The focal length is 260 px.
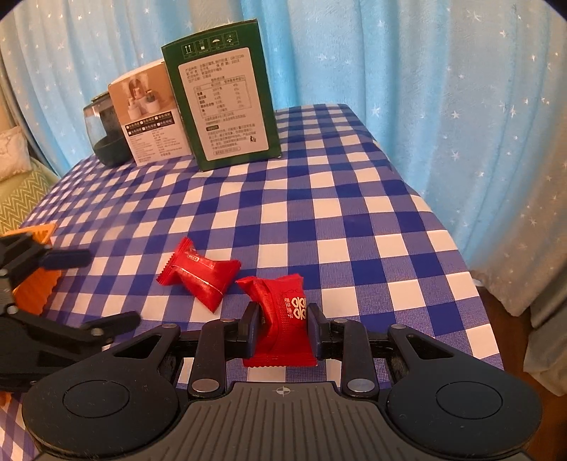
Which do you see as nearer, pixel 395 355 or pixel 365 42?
pixel 395 355

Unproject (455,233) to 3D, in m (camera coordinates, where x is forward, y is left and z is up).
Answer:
(0.698, -0.536, 0.038)

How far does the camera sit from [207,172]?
37.7 centimetres

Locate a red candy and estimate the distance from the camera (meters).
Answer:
(283, 319), 0.131 meters

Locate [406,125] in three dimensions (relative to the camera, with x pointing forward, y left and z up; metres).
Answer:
(0.561, -0.308, 0.300)

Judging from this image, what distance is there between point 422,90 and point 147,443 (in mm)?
687

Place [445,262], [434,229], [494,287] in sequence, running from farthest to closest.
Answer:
[494,287]
[434,229]
[445,262]

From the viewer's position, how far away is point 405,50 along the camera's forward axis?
42.6cm

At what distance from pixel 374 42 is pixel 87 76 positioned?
94.1 centimetres

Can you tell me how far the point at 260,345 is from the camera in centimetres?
12.6

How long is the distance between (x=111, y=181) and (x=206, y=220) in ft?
0.995

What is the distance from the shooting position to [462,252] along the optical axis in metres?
0.772

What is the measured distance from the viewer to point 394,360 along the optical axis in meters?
0.076

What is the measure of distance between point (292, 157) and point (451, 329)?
0.298 metres

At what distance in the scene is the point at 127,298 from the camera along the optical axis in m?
0.234

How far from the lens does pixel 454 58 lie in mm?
381

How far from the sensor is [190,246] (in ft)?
0.773

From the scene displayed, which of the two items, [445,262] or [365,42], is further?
[365,42]
